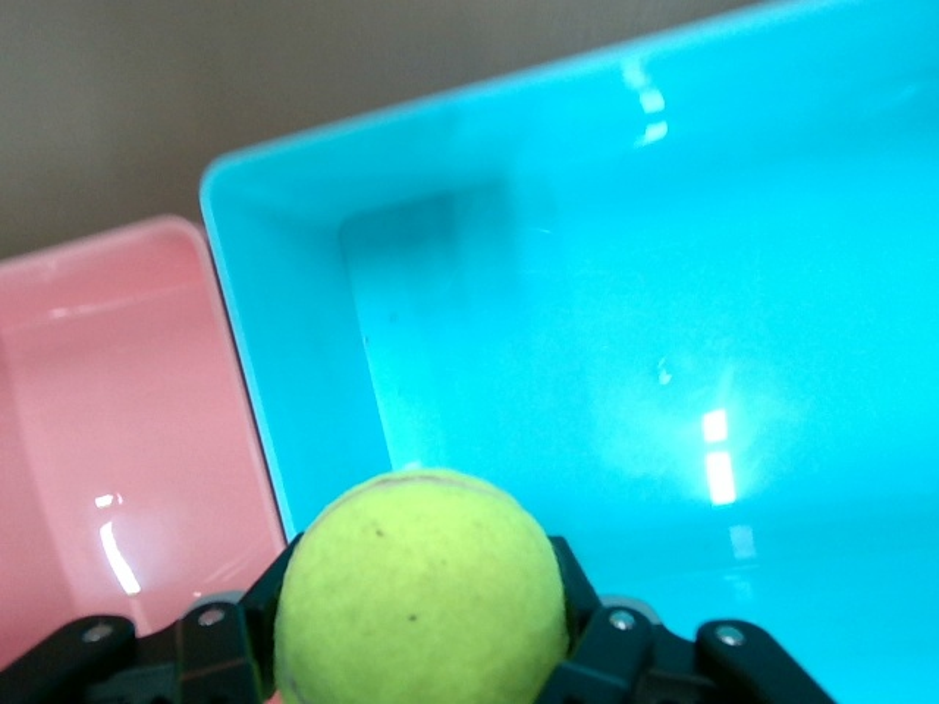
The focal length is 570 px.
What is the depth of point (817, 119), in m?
0.26
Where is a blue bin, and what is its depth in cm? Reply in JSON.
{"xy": [621, 282], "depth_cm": 29.1}
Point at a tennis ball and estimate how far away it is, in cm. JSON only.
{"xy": [421, 594], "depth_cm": 10.8}
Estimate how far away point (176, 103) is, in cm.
31.2
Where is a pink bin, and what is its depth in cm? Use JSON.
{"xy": [138, 512], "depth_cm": 35.1}
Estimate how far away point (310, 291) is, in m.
0.27
